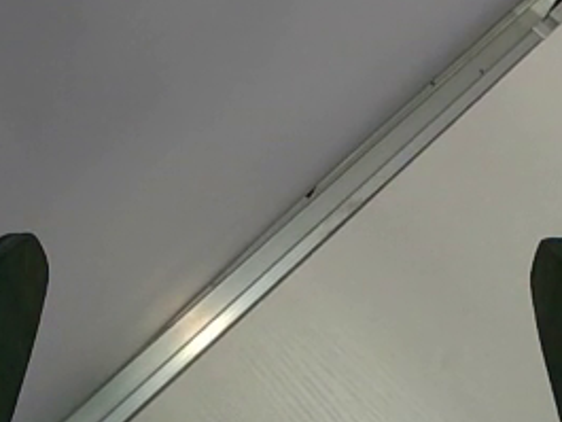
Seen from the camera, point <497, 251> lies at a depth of 50.2cm.
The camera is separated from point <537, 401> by 47.5cm.
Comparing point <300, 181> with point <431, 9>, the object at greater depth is point <300, 181>.
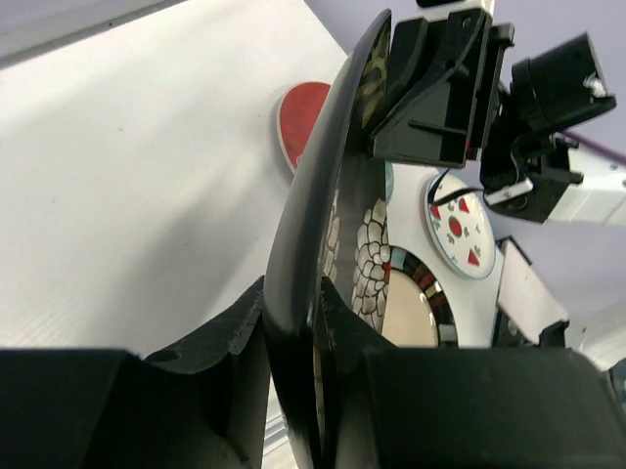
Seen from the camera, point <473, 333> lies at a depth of 64.4cm.
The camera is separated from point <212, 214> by 40.2cm.
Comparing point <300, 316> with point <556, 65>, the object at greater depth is point <556, 65>.
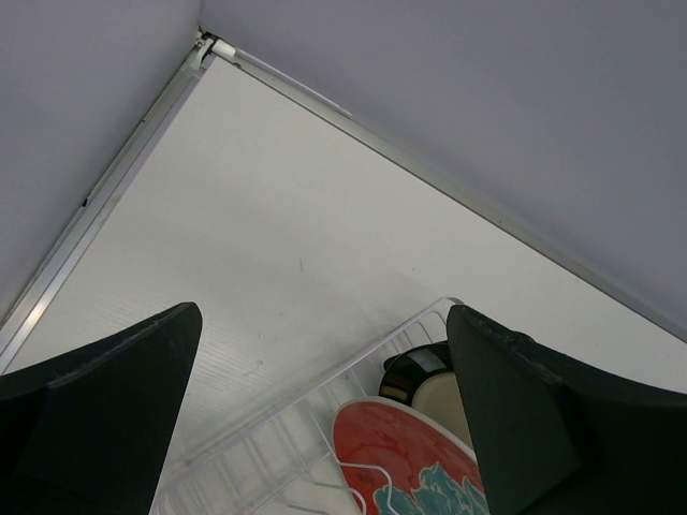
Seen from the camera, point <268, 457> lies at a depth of 39.5cm.
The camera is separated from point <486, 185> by 60.0cm.
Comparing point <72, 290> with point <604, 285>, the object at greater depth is point <604, 285>.
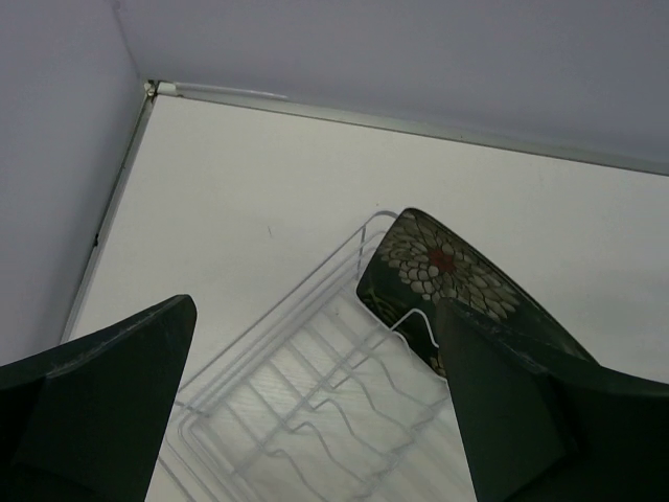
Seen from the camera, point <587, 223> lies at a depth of 56.9cm.
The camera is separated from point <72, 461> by 8.0cm.
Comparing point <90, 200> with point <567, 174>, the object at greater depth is point <567, 174>.
